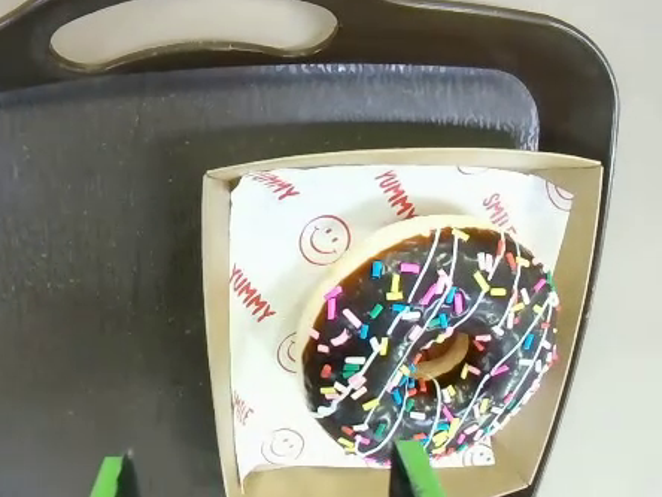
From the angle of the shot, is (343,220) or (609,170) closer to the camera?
(343,220)

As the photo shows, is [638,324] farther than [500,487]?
Yes

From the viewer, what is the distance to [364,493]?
204 mm

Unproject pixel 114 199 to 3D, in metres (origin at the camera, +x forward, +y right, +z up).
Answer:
(0.168, -0.071, 0.017)

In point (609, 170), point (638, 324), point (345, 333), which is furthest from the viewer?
point (638, 324)

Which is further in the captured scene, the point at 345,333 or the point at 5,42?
the point at 345,333

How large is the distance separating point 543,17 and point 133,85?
0.448 feet

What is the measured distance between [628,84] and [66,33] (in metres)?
0.221

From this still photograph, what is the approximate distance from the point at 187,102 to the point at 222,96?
0.012 m

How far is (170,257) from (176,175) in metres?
0.029

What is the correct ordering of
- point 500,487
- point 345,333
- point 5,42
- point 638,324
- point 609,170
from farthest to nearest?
point 638,324
point 500,487
point 609,170
point 345,333
point 5,42

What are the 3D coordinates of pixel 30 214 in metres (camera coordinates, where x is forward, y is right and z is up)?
(0.161, -0.100, 0.013)

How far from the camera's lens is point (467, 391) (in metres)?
0.181

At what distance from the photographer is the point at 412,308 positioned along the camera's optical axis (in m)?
0.164

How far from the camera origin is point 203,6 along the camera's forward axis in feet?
0.488

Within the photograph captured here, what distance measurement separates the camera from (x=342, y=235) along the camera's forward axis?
0.541 feet

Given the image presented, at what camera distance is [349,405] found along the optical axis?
0.172m

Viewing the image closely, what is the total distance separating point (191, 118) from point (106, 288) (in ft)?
0.218

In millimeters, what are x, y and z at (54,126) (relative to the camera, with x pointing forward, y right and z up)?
(154, -87, 41)

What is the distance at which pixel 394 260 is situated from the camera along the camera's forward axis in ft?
0.523

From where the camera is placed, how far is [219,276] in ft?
0.535

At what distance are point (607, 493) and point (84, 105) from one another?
14.61 inches

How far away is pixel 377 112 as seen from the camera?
184mm
